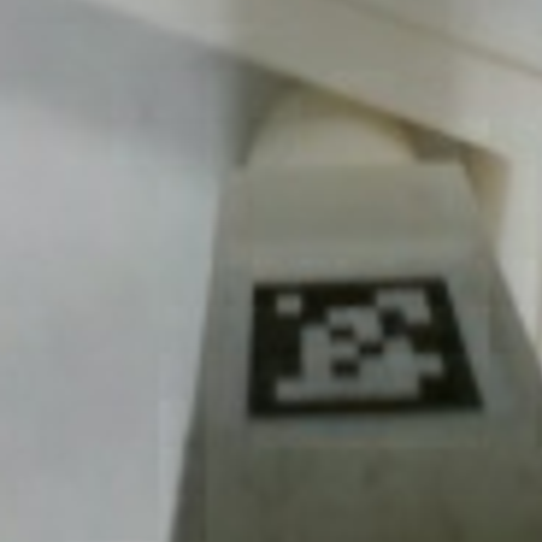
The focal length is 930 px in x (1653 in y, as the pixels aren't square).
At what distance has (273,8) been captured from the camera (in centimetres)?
12.0

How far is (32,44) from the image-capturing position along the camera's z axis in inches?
5.76

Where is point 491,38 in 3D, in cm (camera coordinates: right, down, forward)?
(2.9, -1.7, 12.0)

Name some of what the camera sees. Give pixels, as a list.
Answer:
- leg (362, 344)

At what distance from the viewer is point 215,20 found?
4.72 inches

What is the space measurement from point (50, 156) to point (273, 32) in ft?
0.152

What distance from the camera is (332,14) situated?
120 millimetres

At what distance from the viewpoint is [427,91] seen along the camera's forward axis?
12.1 centimetres

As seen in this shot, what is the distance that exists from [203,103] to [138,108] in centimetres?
1.0

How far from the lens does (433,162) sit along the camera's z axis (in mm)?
125

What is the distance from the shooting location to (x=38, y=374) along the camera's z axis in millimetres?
155

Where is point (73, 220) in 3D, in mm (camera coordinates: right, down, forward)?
(-32, -5, 151)

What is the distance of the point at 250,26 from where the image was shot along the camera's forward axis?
12.0cm

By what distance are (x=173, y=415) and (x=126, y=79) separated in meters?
0.032
